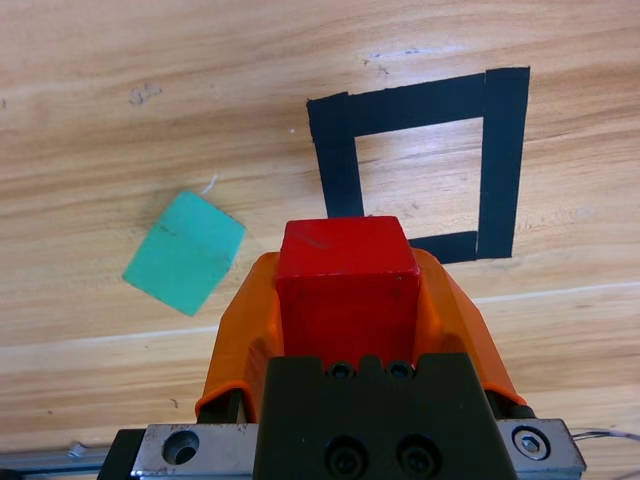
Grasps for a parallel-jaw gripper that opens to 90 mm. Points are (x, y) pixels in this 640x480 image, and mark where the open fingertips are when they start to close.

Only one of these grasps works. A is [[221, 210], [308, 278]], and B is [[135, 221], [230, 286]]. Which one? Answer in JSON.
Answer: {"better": "B", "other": "finger_hits_object"}

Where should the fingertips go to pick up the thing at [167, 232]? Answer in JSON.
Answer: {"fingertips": [[142, 209], [242, 271]]}

